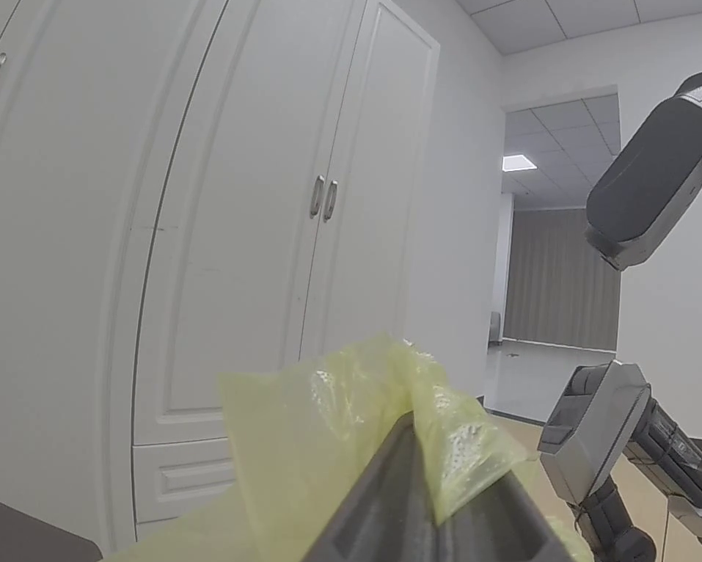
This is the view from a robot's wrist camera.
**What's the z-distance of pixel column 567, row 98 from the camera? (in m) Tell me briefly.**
It's roughly 2.35 m from the lens.

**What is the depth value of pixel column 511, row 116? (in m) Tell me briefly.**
Maybe 3.67 m.

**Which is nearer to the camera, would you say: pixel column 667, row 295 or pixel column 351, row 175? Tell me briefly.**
That would be pixel column 351, row 175.

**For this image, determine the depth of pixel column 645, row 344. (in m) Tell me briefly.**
Roughly 1.86 m.

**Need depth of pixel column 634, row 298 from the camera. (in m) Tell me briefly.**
1.90 m.

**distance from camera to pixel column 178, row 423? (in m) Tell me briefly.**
Approximately 0.80 m.

